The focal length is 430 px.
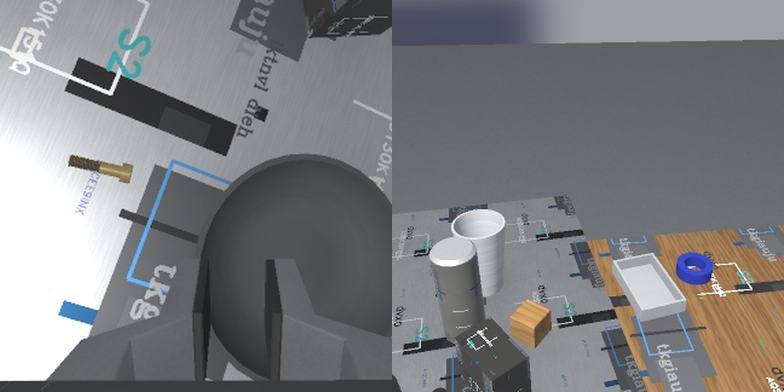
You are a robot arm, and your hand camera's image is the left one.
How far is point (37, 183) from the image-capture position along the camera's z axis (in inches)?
8.25

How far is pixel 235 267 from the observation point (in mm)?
219

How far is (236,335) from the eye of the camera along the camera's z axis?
0.684 feet

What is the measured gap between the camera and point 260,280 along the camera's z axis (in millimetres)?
221

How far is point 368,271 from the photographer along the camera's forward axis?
0.225 metres

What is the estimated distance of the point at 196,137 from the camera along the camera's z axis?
0.731 feet

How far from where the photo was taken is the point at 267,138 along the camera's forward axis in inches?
9.03

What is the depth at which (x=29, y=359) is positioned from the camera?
206mm

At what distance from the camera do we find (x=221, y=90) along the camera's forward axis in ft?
0.742
